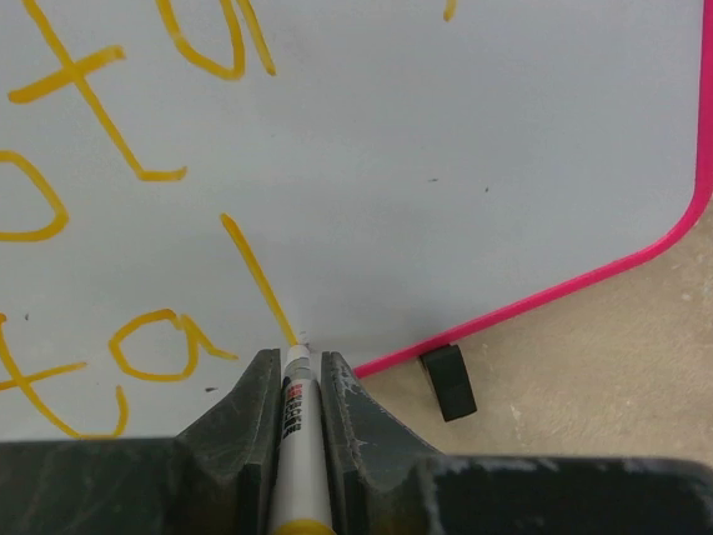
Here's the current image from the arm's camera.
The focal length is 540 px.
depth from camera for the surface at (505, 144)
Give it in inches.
Approximately 6.3 inches.

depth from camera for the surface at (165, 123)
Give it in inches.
Approximately 5.3 inches.

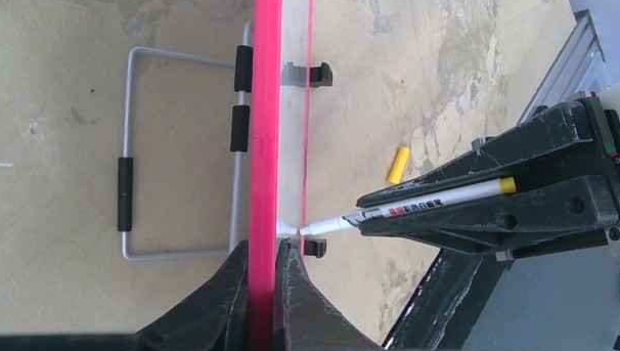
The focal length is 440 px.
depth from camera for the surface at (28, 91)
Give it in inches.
Approximately 10.6 inches.

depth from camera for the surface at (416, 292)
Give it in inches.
Approximately 19.9 inches.

